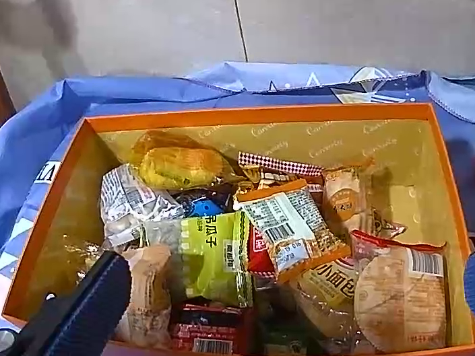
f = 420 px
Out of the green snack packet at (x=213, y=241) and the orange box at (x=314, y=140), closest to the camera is the green snack packet.
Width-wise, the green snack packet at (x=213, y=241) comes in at 2.1 in.
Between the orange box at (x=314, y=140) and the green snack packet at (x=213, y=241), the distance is 5.2 in.
